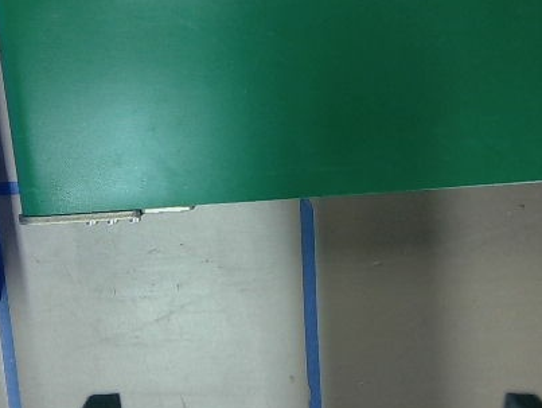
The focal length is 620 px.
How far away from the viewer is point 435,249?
1.556 ft

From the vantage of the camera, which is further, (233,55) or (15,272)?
(15,272)

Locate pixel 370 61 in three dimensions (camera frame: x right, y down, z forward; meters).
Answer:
(0.061, -0.088, 0.381)

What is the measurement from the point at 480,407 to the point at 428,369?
53 millimetres

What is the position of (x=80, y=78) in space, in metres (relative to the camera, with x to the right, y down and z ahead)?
(-0.119, -0.078, 0.386)

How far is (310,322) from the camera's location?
488 mm

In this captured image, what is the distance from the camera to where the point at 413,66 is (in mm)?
381

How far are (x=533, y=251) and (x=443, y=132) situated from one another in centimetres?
14.8

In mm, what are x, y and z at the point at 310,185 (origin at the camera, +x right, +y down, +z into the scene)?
(25, -12, 396)

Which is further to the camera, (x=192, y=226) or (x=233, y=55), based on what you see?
(x=192, y=226)

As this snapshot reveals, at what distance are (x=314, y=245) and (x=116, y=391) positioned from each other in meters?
0.197

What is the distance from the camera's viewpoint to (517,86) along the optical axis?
38.2 centimetres

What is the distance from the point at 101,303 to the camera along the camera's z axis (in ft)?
1.601

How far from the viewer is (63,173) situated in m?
0.398

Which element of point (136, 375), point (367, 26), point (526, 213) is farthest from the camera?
point (136, 375)

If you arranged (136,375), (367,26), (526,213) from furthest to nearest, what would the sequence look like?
1. (136,375)
2. (526,213)
3. (367,26)

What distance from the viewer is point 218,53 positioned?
1.253 feet

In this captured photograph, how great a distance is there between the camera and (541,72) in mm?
380

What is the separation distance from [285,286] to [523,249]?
0.182 m

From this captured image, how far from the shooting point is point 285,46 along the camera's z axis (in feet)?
1.248

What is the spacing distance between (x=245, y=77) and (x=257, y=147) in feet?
0.145

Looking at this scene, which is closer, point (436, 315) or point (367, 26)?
point (367, 26)

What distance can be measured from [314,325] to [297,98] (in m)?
0.190
